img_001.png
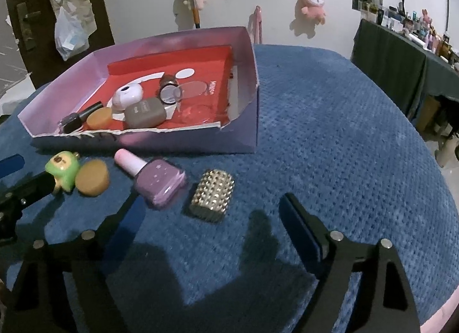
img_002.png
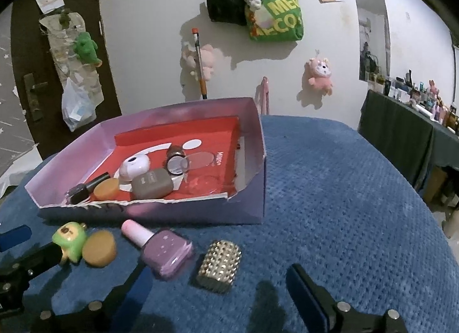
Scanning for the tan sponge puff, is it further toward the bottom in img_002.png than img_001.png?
Yes
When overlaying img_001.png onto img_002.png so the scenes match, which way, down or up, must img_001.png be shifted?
Down
